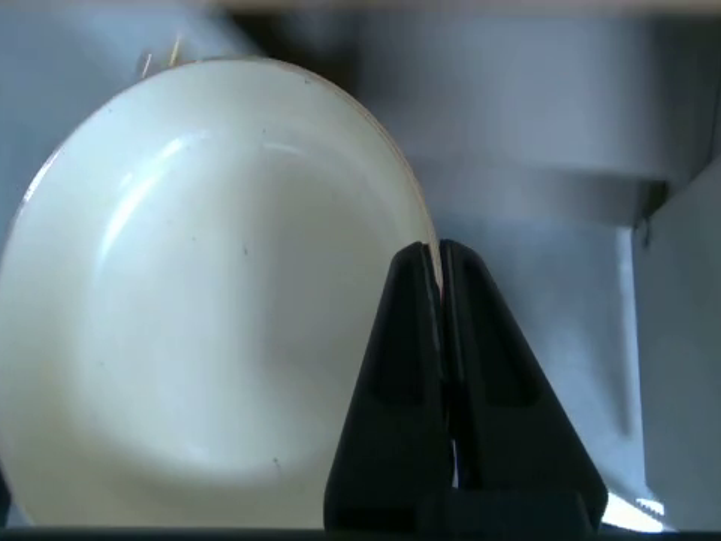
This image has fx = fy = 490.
Which of the point at column 518, row 151 and the point at column 511, row 188 is the camera farther from?
the point at column 511, row 188
Distance of the point at column 597, row 126 from camera < 80 cm?
yes
Please report the distance between the lens and the point at column 529, row 196. Answer in cm.
83.4 cm
Let me know the depth of the point at column 211, row 418. Answer in cm.
19.1 cm
camera to the point at column 87, row 218 distance pls
Answer in cm.
20.0 cm
What is the distance between the camera and the point at column 150, row 480 (cm)?
18.4 cm
